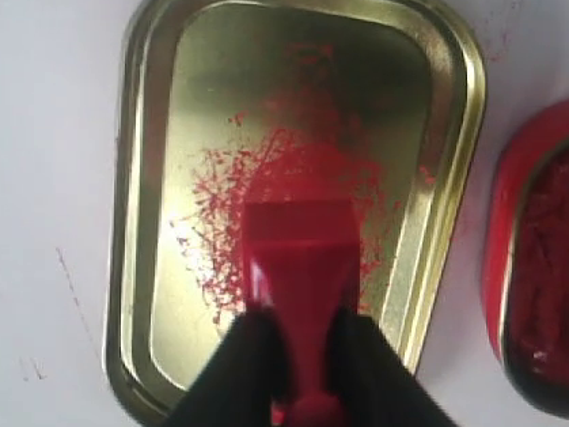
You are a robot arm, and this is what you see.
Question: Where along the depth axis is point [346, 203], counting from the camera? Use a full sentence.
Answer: The camera is separated from point [346, 203] by 124 millimeters.

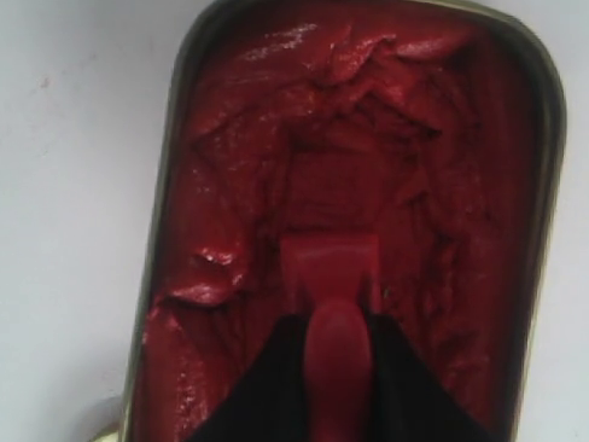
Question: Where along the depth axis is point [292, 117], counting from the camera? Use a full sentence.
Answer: The camera is separated from point [292, 117] by 136 millimeters.

